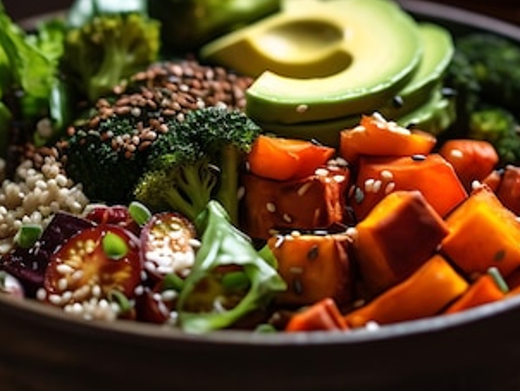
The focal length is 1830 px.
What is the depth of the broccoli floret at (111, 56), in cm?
50.7
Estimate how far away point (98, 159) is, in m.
0.474
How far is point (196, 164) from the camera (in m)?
0.466
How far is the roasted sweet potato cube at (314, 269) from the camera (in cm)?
44.2
